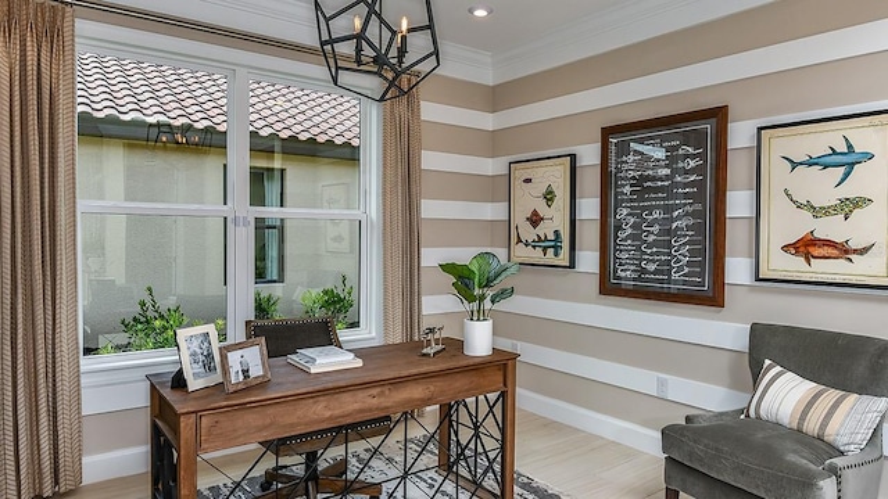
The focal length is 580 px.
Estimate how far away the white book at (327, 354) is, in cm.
253.5
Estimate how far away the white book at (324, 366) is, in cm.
247.3
